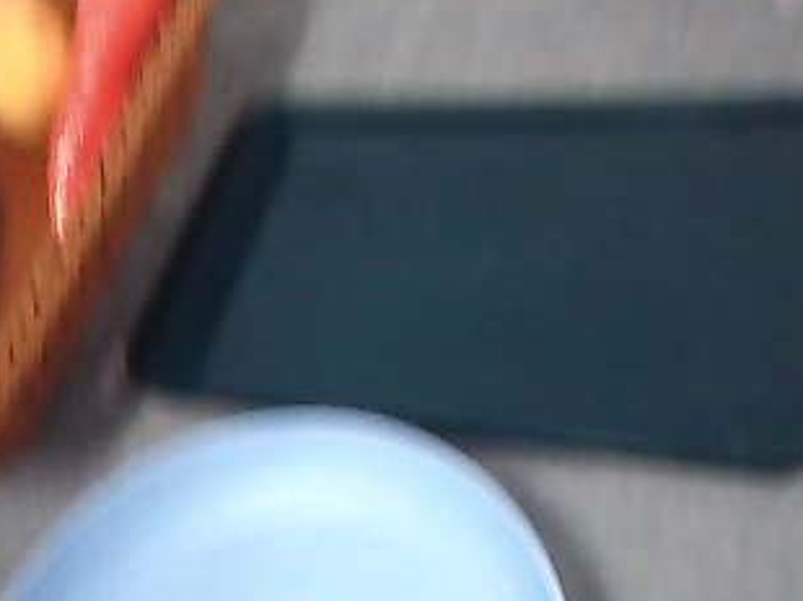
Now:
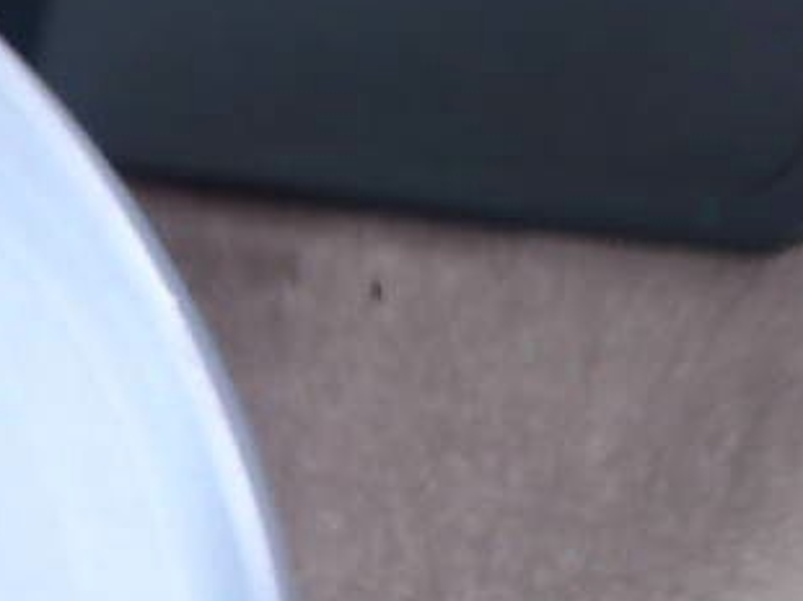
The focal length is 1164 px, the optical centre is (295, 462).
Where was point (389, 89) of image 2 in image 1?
[498, 358]
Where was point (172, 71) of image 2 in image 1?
[332, 342]
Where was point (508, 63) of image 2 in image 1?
[587, 344]
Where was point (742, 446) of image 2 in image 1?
out of view
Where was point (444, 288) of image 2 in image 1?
[538, 494]
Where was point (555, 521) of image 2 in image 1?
out of view
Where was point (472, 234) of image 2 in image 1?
[560, 457]
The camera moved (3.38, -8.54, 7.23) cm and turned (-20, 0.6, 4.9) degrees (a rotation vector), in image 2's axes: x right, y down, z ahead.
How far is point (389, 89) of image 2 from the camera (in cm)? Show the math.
Match in image 1: (498, 358)
Lens distortion: small
Corrected for the turn = (498, 358) rotated by (20, -0.6, -4.9) degrees = (476, -101)
Shift in y = -101 - 89 = -190 px
Pixels from centre = -101 - 462 = -563 px
Depth = (focal length * move down - pixels from centre * move ahead) / shift = (1164 * (-8.54) - (-563) * 7.23) / (-190) = (-9940.56 - (-4070.49)) / (-190) = -5870.07 / (-190) = 30.9 cm
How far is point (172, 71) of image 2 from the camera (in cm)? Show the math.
Match in image 1: (332, 342)
Lens distortion: small
Corrected for the turn = (332, 342) rotated by (20, -0.6, -4.9) degrees = (293, -105)
Shift in y = -105 - 71 = -176 px
Pixels from centre = -105 - 462 = -567 px
Depth = (focal length * move down - pixels from centre * move ahead) / shift = (1164 * (-8.54) - (-567) * 7.23) / (-176) = (-9940.56 - (-4099.41)) / (-176) = -5841.15 / (-176) = 33.2 cm
